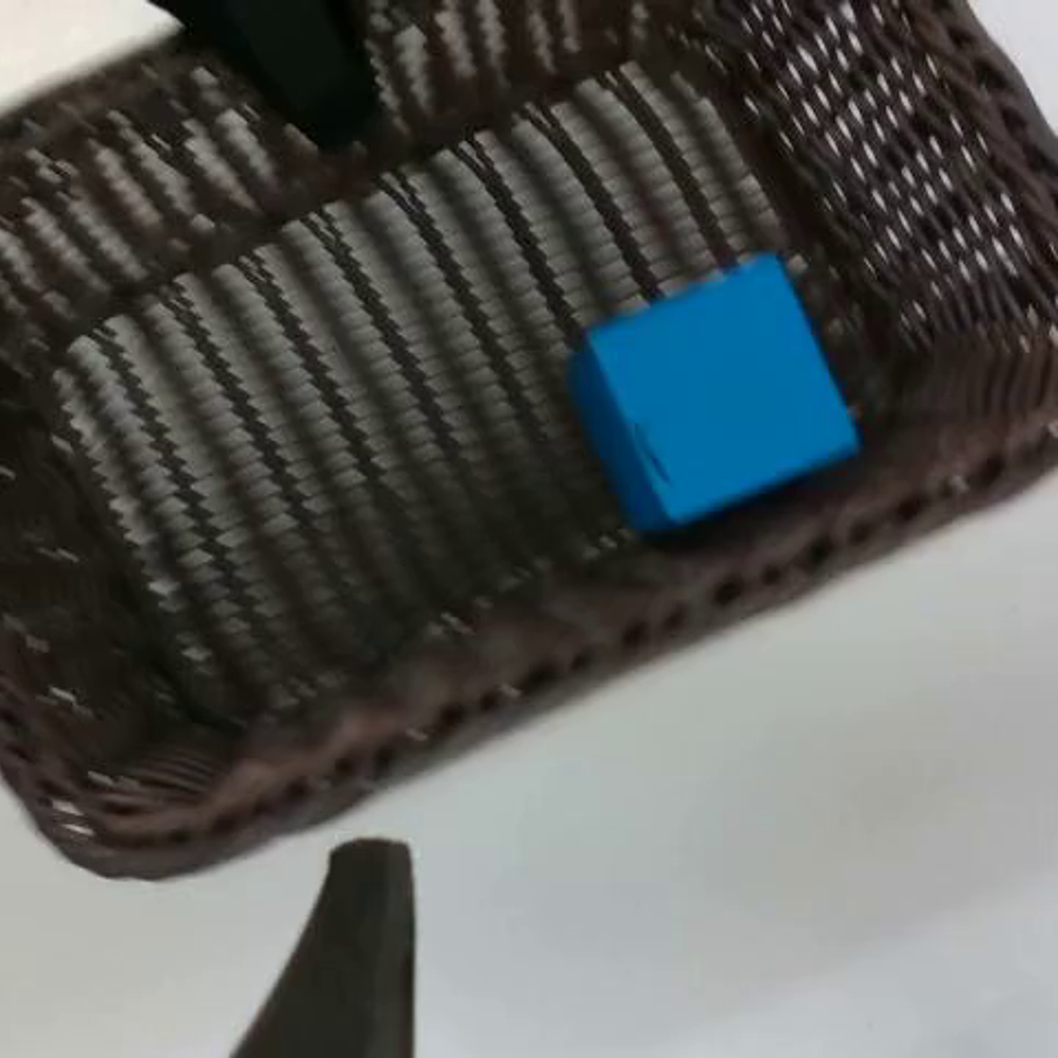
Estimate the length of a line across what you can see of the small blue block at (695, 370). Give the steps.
True size ≈ 6.0 cm
Endpoints: (665, 300), (750, 497)
Size in the image = √((750 - 665)² + (497 - 300)²) = 215 px
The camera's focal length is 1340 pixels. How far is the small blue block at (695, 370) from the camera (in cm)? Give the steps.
Depth = focal length × true size / size in the image = 1340 × 6.0 / 215 = 37.4 cm
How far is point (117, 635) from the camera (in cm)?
42.9
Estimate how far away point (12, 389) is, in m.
0.468
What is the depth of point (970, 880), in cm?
40.5
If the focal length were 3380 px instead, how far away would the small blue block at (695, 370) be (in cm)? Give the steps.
Depth = focal length × true size / size in the image = 3380 × 6.0 / 215 = 94.3 cm
